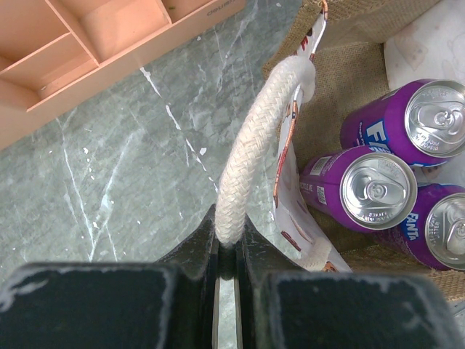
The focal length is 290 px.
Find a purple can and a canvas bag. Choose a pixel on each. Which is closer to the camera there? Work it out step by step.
Purple can: at (362, 185), depth: about 19.7 cm
Canvas bag: at (349, 58), depth: about 30.4 cm
Depths: 19.7 < 30.4
Answer: purple can
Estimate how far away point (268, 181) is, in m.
0.31
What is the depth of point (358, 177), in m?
0.20
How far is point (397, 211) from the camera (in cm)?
19.5
